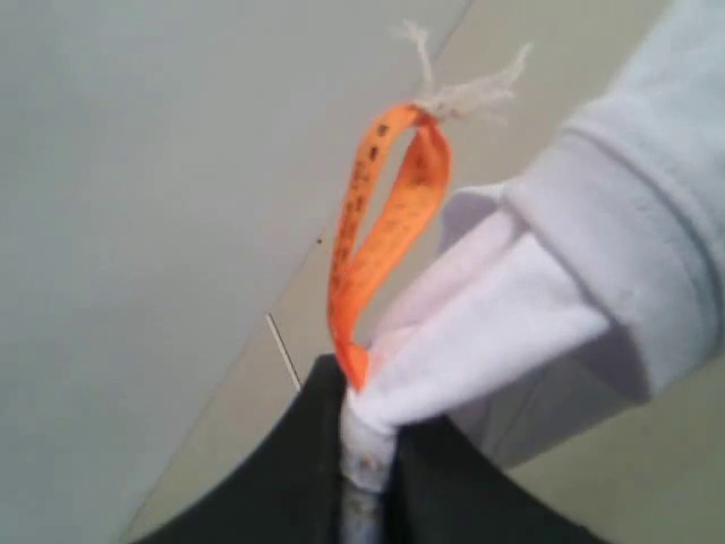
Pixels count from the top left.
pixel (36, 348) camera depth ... 0.526 m
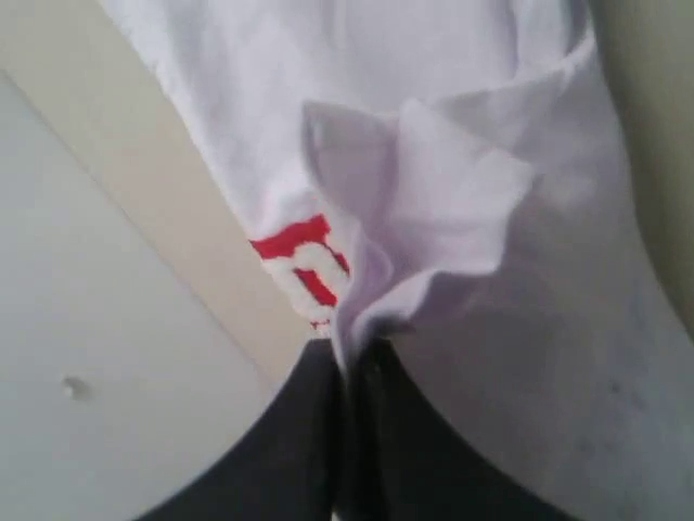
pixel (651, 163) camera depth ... 0.166 m
